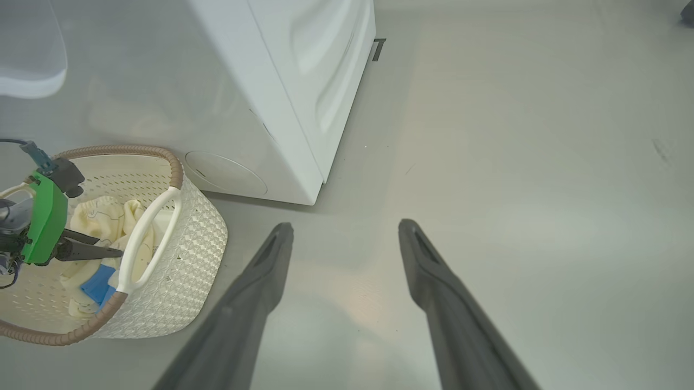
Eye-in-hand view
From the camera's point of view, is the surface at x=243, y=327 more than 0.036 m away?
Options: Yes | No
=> Yes
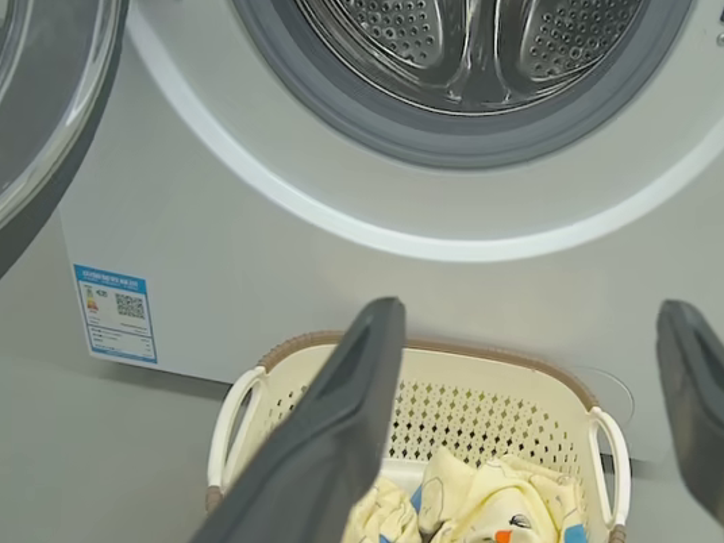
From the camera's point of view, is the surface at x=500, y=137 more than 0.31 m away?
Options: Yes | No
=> Yes
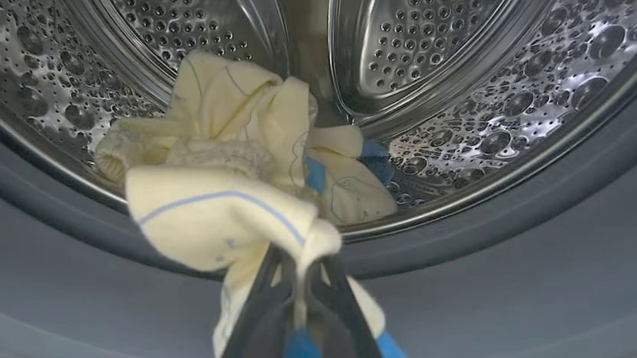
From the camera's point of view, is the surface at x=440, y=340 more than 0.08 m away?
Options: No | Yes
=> Yes
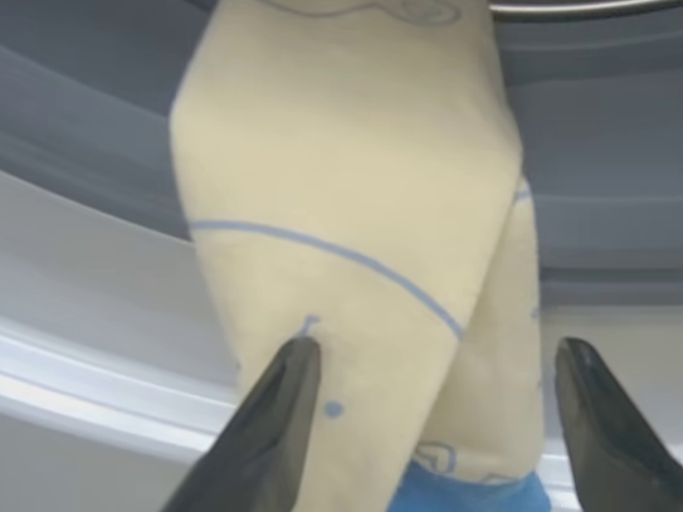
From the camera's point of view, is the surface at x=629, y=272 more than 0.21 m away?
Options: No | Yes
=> No
